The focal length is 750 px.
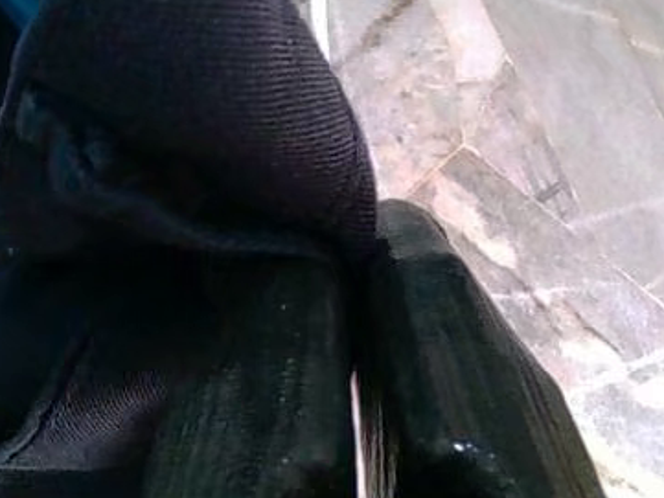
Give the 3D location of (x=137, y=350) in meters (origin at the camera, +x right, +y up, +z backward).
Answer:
(-0.026, -0.013, -0.099)

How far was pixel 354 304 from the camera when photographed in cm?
7.7

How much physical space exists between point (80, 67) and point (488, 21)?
4.201 ft

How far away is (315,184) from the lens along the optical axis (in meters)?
0.076

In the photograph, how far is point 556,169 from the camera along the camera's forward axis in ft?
4.169

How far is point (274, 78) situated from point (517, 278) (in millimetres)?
1160

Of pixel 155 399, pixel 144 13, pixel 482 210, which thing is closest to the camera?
pixel 144 13

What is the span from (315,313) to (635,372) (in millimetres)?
1328

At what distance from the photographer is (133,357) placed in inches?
3.91

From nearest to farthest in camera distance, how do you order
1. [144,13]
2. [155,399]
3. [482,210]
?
[144,13]
[155,399]
[482,210]

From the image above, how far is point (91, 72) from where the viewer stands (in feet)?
0.227

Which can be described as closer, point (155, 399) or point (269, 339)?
point (269, 339)

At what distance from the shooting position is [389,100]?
1.127 meters

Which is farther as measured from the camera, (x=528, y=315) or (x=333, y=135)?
(x=528, y=315)

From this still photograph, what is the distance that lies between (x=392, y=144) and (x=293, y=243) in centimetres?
105.5

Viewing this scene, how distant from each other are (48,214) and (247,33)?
1.56 inches

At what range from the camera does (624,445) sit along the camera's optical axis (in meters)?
1.234

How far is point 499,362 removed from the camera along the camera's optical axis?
0.064 m

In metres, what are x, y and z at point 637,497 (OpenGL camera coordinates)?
(0.498, -0.404, -1.227)

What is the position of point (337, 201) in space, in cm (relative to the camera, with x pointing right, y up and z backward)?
(0.1, 0.5, -7.7)

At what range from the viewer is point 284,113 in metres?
0.071

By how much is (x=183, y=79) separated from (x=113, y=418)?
55 millimetres
